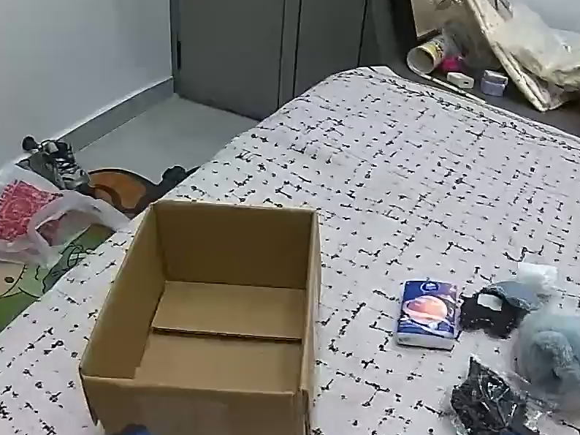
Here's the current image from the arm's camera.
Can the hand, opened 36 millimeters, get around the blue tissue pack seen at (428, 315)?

no

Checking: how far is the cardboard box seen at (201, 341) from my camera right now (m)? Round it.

0.49 meters from the camera.

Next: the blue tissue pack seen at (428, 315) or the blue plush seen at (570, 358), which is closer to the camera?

the blue plush

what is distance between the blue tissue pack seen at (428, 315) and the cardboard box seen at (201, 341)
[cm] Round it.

My estimate is 21 centimeters.

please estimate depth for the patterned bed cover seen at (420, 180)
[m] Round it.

Close to 0.71 meters.

